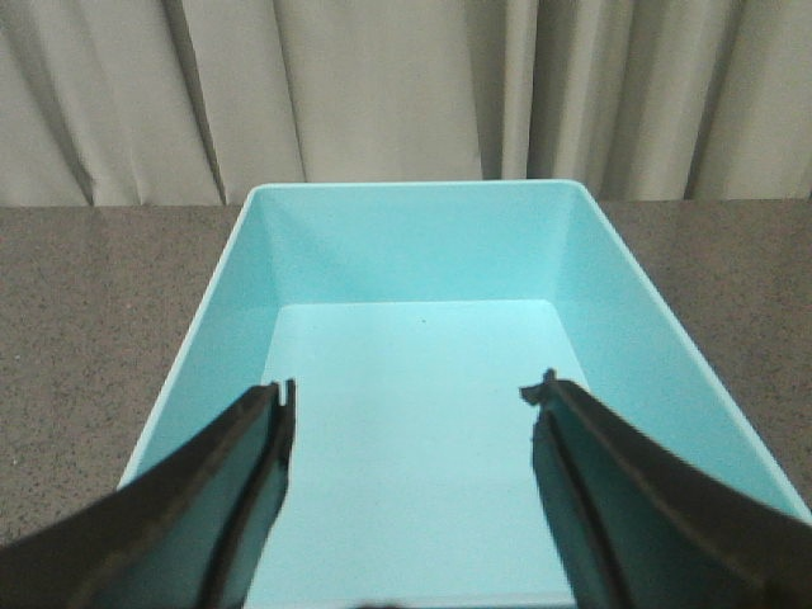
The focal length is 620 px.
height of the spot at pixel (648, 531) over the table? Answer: 8.5 inches.
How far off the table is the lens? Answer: 11.2 inches.
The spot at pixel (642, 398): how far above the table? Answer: 2.1 inches.
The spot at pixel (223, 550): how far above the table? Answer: 8.1 inches.
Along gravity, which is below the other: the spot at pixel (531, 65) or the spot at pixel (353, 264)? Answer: The spot at pixel (353, 264).
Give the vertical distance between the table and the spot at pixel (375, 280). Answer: 1.0 inches.
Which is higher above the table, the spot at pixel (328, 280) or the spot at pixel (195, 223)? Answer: The spot at pixel (328, 280).
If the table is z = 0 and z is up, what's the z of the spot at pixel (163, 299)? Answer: 0.0 inches.
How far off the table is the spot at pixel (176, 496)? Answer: 8.7 inches.
